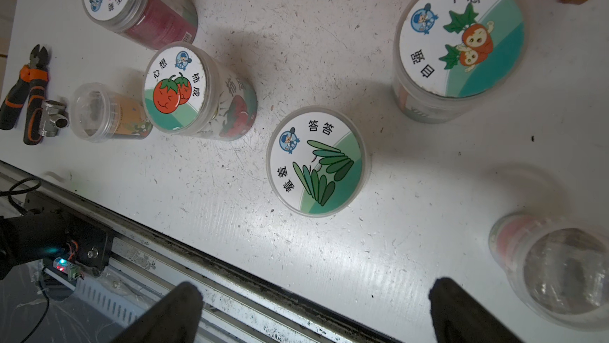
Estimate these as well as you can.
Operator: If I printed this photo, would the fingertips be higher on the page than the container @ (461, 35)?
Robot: no
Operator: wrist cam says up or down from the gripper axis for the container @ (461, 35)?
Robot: up
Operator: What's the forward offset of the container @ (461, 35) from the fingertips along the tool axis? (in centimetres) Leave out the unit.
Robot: 11.7
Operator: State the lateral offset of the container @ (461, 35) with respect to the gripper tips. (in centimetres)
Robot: right by 10.1
